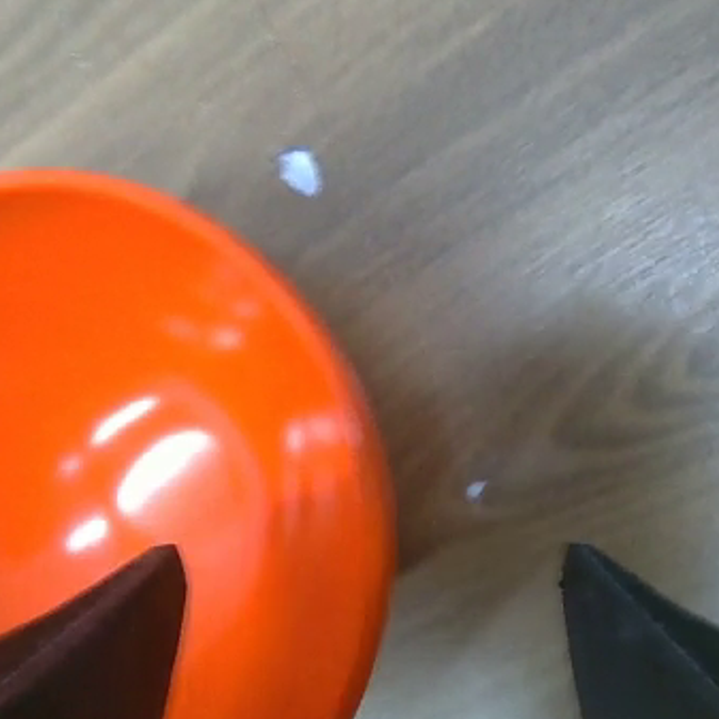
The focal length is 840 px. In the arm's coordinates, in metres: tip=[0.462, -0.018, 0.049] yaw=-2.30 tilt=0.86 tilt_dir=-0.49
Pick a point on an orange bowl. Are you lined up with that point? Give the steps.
Orange bowl: pixel (45, 378)
Where the gripper would land if lowered straight down: (409, 546)
Gap right in the image ≈ -0.065 m
Gap up in the image ≈ 0.035 m
Image right, in the arm's axes = (cos(yaw), sin(yaw)) = (cos(-2.30), sin(-2.30)) = (-0.666, -0.746)
Image up, in the arm's axes = (-sin(yaw), cos(yaw)) = (0.746, -0.666)
Move = gap right · image right + gap up · image up = -0.065 · (-0.666, -0.746) + 0.035 · (0.746, -0.666) = (0.069, 0.025) m
Target = tip + move = (0.462, -0.018) + (0.069, 0.025) = (0.531, 0.007) m
Length of the move = √(0.069² + 0.025²) = 0.073 m
Lined up (within 0.02 m)? 0.073 ≥ 0.02, so no
